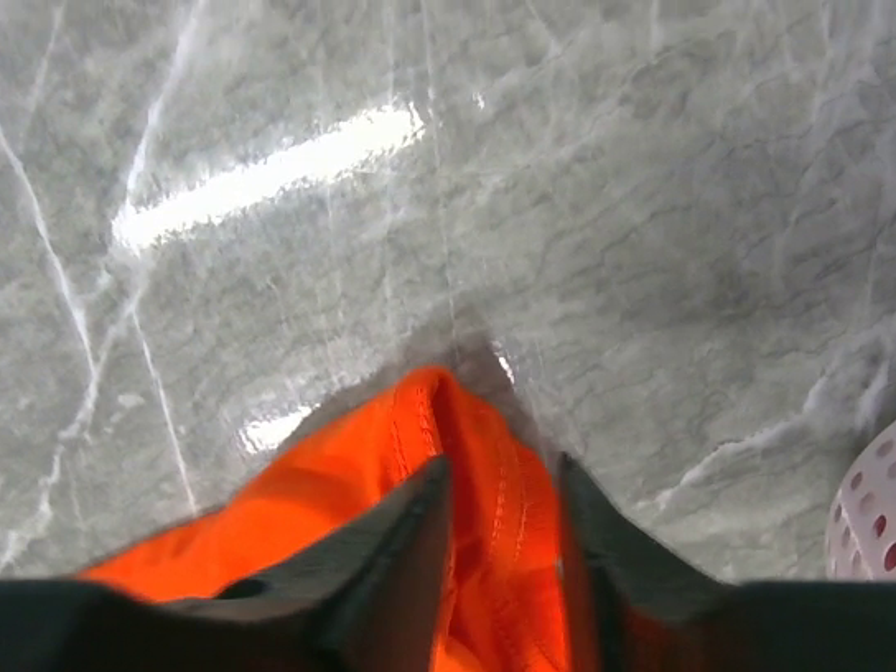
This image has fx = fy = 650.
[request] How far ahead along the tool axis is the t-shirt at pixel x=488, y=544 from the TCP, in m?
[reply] Around 0.009 metres.
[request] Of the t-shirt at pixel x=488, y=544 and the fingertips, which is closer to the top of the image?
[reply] The fingertips.
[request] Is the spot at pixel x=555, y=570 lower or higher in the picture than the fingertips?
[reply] Lower.
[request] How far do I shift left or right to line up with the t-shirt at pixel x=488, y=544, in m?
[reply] 0.006 metres to the left.
